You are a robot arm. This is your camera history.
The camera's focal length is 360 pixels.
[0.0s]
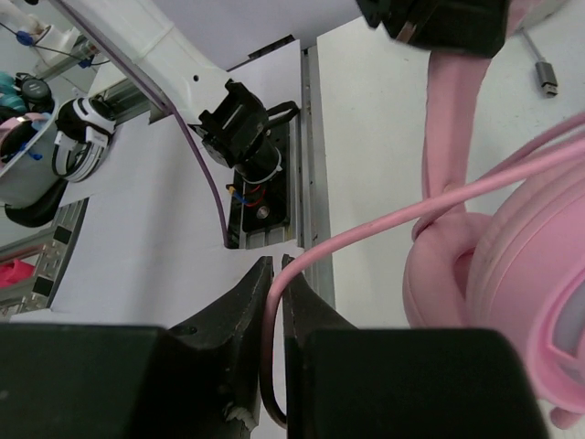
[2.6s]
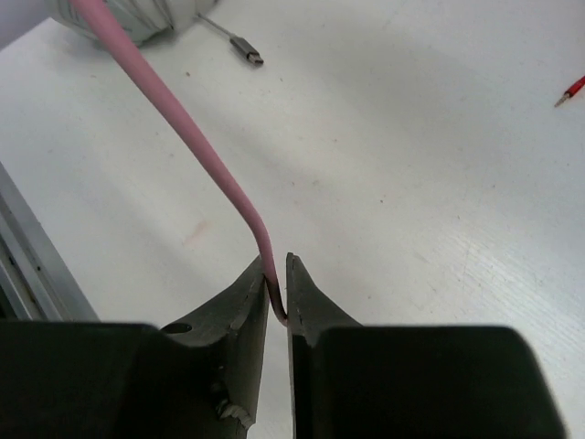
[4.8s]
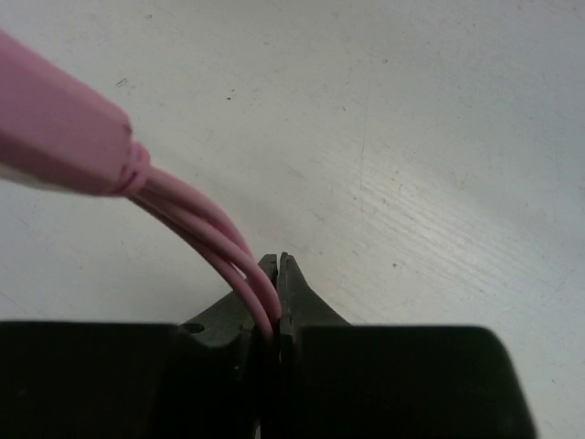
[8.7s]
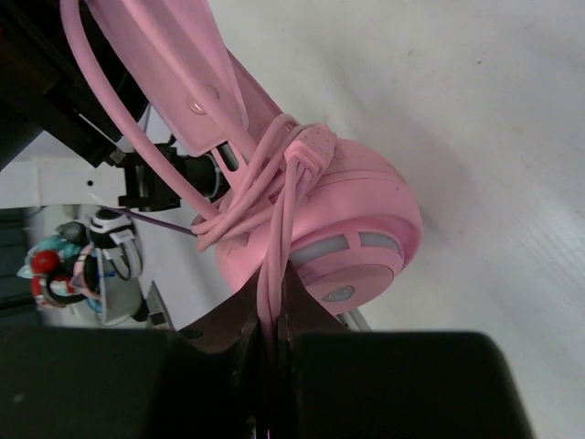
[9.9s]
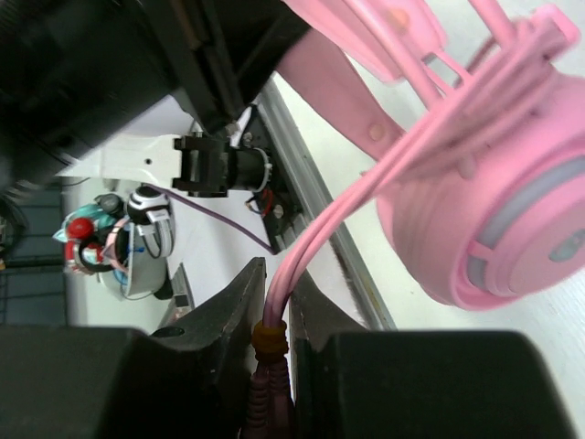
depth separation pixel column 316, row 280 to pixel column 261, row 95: 117mm
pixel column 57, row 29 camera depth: 127mm
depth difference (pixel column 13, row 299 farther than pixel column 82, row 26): 2215mm
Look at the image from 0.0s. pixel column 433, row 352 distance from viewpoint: 32mm
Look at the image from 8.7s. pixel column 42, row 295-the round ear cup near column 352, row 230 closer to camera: The round ear cup near column 352, row 230
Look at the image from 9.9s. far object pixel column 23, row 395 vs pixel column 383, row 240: Pixel column 383, row 240
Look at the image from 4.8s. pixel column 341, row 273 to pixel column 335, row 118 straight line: 78mm
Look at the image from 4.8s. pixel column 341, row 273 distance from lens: 156mm
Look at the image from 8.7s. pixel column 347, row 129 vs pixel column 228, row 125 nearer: Pixel column 228, row 125
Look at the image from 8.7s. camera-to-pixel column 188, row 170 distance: 484mm
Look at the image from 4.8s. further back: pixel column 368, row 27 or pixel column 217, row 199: Pixel column 368, row 27
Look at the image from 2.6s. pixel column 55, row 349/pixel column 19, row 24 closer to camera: Pixel column 55, row 349
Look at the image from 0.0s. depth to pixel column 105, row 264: 623mm
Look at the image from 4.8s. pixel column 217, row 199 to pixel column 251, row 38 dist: 95mm
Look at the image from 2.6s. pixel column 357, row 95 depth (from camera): 334mm
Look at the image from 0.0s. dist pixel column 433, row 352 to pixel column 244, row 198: 495mm
